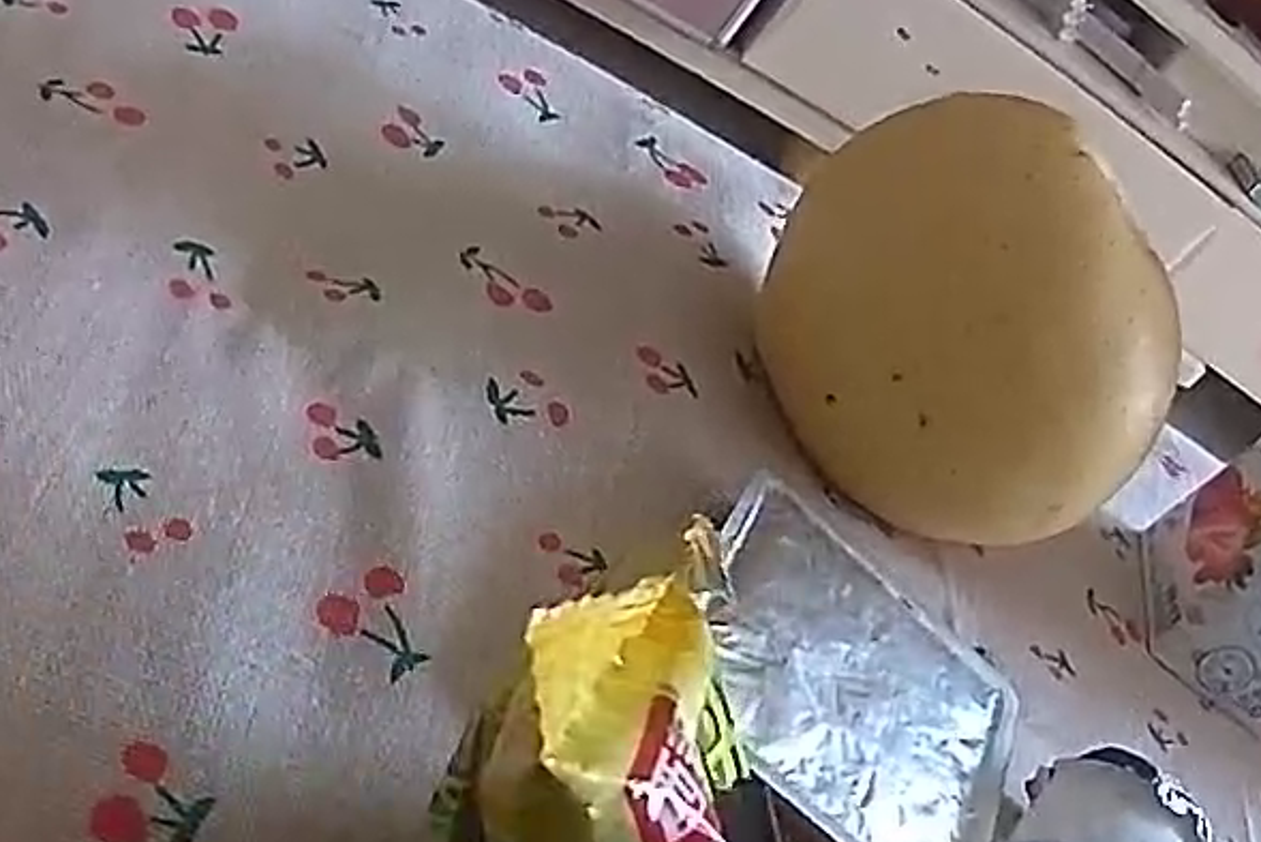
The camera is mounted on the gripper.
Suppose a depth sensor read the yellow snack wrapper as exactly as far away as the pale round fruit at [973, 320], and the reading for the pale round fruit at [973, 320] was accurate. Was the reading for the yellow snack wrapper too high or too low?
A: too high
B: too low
A
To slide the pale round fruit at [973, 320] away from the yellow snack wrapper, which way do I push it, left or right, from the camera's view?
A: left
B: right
B
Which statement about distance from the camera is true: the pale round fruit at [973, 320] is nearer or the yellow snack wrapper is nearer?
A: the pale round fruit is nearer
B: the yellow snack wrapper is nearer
B
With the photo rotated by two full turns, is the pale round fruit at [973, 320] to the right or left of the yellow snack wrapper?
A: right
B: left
A
